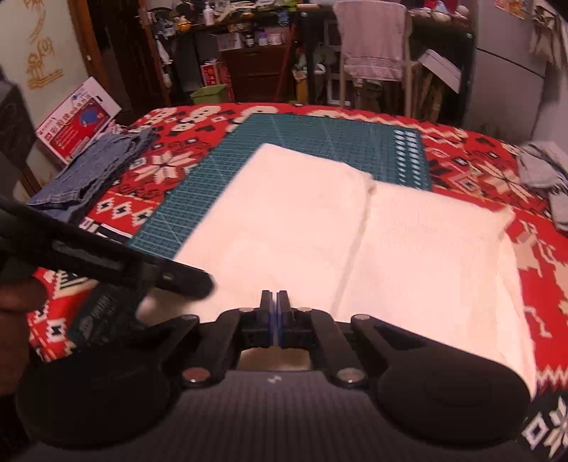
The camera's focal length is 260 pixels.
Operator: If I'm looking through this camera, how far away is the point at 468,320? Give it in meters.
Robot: Maybe 0.142 m.
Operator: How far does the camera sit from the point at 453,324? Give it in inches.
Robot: It's about 5.6 in away.
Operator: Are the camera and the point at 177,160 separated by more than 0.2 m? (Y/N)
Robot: Y
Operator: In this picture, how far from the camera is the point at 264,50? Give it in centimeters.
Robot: Depth: 141.2 cm.
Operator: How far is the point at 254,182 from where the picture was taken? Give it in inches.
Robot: Depth: 9.7 in.
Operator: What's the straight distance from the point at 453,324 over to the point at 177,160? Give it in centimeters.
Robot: ~39.6 cm
